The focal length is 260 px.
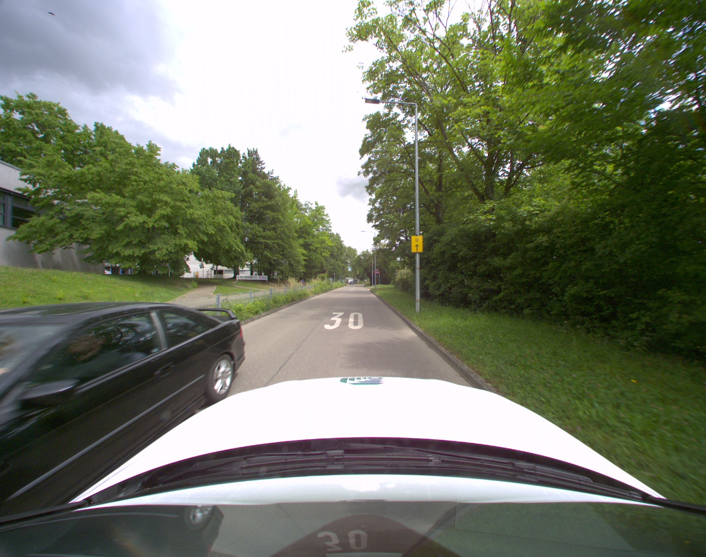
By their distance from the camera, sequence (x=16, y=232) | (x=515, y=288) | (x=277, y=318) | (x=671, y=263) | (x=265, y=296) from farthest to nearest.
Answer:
(x=16, y=232), (x=265, y=296), (x=277, y=318), (x=515, y=288), (x=671, y=263)

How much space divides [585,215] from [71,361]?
27.3 ft

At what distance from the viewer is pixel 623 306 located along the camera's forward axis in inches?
204

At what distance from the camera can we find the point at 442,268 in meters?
10.4

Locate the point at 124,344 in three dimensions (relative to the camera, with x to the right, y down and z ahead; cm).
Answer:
(-237, 68, 268)

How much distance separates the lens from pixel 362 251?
79452 mm

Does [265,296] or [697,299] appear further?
[265,296]

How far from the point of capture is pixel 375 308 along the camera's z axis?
13279mm

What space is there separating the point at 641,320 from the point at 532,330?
1864 millimetres

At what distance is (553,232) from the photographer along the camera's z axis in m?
6.33

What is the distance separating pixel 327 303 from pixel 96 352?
1365 cm

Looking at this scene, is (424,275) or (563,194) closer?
(563,194)

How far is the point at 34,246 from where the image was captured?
69.0 ft

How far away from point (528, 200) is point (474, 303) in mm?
3824

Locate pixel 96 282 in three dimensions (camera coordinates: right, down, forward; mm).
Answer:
(-15100, 351, 15231)

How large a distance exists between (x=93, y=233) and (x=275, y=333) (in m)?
18.6

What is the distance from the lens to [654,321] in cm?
428

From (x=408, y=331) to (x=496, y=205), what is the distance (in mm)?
4591

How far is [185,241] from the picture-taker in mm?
19203

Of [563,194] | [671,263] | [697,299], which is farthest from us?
[563,194]

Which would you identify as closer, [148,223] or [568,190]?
[568,190]

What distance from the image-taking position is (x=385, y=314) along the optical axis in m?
11.2

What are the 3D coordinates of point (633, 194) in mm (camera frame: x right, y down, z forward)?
(4221, -1255, 4044)
